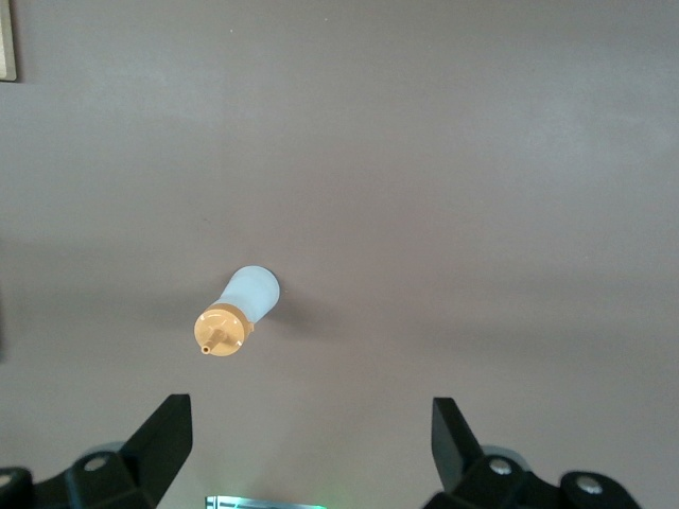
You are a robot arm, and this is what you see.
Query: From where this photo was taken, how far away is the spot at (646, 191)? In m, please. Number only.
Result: 0.530
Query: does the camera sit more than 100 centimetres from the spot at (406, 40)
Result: no
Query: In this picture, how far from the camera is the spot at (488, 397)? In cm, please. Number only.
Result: 60.1
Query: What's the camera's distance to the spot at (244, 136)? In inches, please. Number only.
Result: 21.0
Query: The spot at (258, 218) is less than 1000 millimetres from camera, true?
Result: yes
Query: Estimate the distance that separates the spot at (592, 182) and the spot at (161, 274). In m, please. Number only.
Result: 0.596
